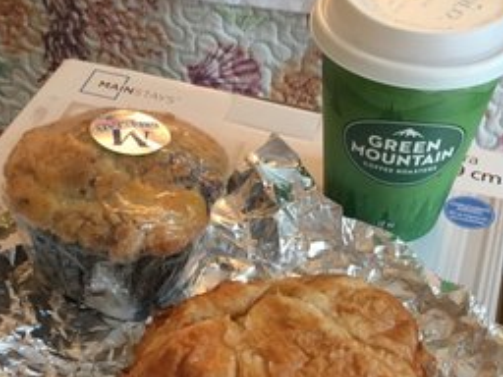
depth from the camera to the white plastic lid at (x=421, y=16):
603 millimeters
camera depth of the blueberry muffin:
606 millimeters
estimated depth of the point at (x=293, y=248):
651 millimeters
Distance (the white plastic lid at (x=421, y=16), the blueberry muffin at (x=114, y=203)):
147 millimeters
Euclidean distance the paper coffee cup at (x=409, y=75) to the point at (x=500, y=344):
116 millimeters
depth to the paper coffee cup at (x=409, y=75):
598 millimeters
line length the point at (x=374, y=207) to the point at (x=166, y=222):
111 millimeters
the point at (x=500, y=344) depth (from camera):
601 millimeters
